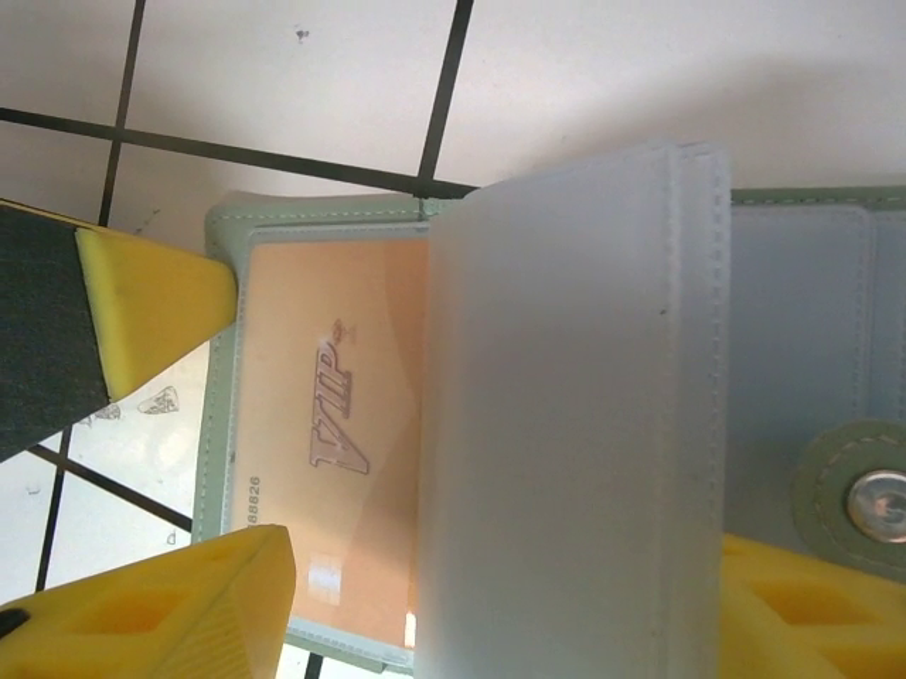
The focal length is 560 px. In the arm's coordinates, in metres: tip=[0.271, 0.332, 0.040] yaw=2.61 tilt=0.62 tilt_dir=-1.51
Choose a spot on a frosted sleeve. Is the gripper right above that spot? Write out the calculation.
Frosted sleeve: pixel (566, 425)
Where the gripper would land: (513, 510)
Offset right in the image ≈ 0.021 m
Offset up in the image ≈ 0.023 m
Image right, in the arm's axes = (cos(yaw), sin(yaw)) = (cos(2.61), sin(2.61)) = (-0.862, 0.507)
Image up, in the arm's axes = (-sin(yaw), cos(yaw)) = (-0.507, -0.862)
Move = offset right * image right + offset up * image up = 0.021 * (-0.862, 0.507) + 0.023 * (-0.507, -0.862) = (-0.030, -0.009) m
Goal = tip + move = (0.271, 0.332) + (-0.030, -0.009) = (0.241, 0.323) m
Length of the move = sqrt((-0.030)^2 + (-0.009)^2) = 0.031 m
Lined up (within 0.02 m)? 0.031 >= 0.02, so no
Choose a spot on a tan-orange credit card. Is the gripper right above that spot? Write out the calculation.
Tan-orange credit card: pixel (333, 439)
Where the gripper would land: (513, 510)
Offset right in the image ≈ -0.038 m
Offset up in the image ≈ 0.015 m
Image right, in the arm's axes = (cos(yaw), sin(yaw)) = (cos(2.61), sin(2.61)) = (-0.862, 0.507)
Image up, in the arm's axes = (-sin(yaw), cos(yaw)) = (-0.507, -0.862)
Move = offset right * image right + offset up * image up = -0.038 * (-0.862, 0.507) + 0.015 * (-0.507, -0.862) = (0.025, -0.032) m
Goal = tip + move = (0.271, 0.332) + (0.025, -0.032) = (0.296, 0.300) m
Length of the move = sqrt(0.025^2 + (-0.032)^2) = 0.041 m
Lined up (within 0.02 m)? 0.041 >= 0.02, so no
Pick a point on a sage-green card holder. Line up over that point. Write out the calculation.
Sage-green card holder: pixel (221, 425)
Where the gripper would land: (513, 510)
Offset right in the image ≈ -0.075 m
Offset up in the image ≈ 0.017 m
Image right, in the arm's axes = (cos(yaw), sin(yaw)) = (cos(2.61), sin(2.61)) = (-0.862, 0.507)
Image up, in the arm's axes = (-sin(yaw), cos(yaw)) = (-0.507, -0.862)
Move = offset right * image right + offset up * image up = -0.075 * (-0.862, 0.507) + 0.017 * (-0.507, -0.862) = (0.056, -0.053) m
Goal = tip + move = (0.271, 0.332) + (0.056, -0.053) = (0.327, 0.279) m
Length of the move = sqrt(0.056^2 + (-0.053)^2) = 0.077 m
Lined up to begin with (within 0.02 m)? 0.077 >= 0.02, so no
